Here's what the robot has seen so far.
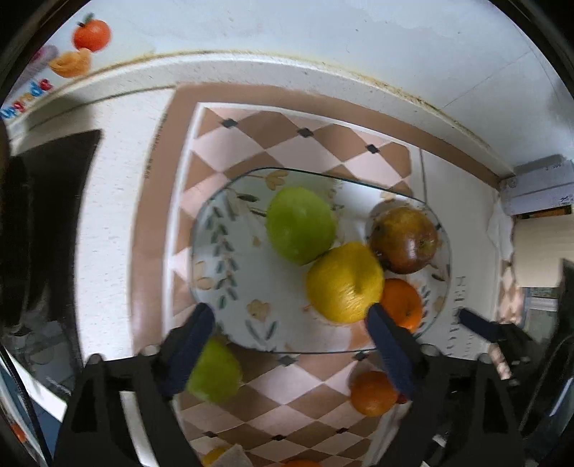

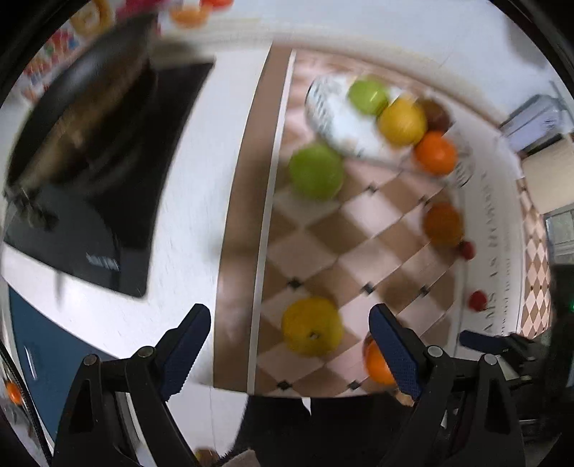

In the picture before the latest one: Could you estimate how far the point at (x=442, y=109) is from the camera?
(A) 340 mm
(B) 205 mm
(B)
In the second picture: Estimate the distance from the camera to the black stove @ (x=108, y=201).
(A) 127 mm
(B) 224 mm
(B)
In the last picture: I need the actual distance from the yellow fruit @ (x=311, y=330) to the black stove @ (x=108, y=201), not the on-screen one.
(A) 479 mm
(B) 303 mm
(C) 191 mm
(B)
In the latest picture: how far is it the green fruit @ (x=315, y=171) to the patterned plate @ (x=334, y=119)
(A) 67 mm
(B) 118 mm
(B)
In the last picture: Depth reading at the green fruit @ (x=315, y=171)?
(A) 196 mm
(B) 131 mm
(A)
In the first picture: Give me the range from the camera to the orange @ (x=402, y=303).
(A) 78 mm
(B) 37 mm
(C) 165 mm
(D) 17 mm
(C)
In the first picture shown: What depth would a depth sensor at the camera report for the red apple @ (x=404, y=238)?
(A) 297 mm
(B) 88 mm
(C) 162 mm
(C)
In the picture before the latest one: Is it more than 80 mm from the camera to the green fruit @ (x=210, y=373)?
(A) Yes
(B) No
(A)
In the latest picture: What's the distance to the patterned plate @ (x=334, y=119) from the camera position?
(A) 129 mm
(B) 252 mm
(B)
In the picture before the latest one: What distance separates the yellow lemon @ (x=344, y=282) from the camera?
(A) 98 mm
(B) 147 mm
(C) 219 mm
(B)
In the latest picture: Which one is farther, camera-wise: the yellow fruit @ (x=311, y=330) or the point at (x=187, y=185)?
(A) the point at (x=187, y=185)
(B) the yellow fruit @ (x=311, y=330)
(A)
